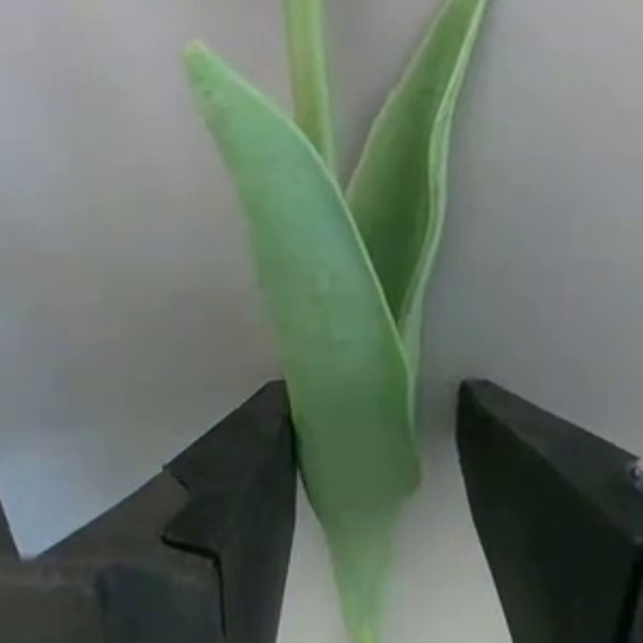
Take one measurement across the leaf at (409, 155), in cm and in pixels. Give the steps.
Physical span ~ 1.0 cm
Edge pixels: (365, 147), (445, 163)
Apparent span = sqrt((445 - 365)**2 + (163 - 147)**2) = 82 px
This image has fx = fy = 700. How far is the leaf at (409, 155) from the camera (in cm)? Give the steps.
Distance = focal length * physical span / apparent span = 700 * 1.0 / 82 = 8.5 cm
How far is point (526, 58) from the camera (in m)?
0.084
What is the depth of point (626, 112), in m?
0.084
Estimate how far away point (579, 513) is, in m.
0.068
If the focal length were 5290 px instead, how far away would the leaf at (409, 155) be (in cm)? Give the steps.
Distance = focal length * physical span / apparent span = 5290 * 1.0 / 82 = 64.5 cm
